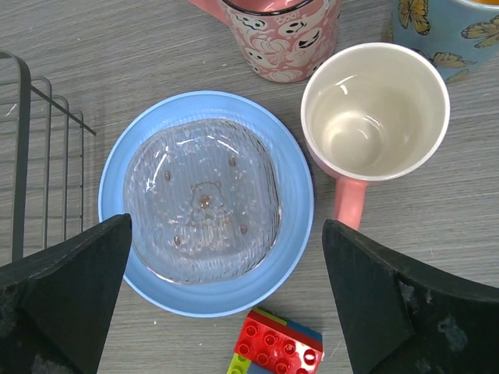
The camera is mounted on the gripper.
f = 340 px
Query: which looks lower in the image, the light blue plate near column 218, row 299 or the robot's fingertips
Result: the light blue plate near column 218, row 299
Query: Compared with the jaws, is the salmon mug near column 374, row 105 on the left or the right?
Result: right
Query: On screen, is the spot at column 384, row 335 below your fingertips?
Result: yes
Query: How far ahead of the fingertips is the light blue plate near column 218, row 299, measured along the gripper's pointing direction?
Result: 2.8 centimeters
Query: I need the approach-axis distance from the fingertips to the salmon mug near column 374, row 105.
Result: 14.0 centimeters
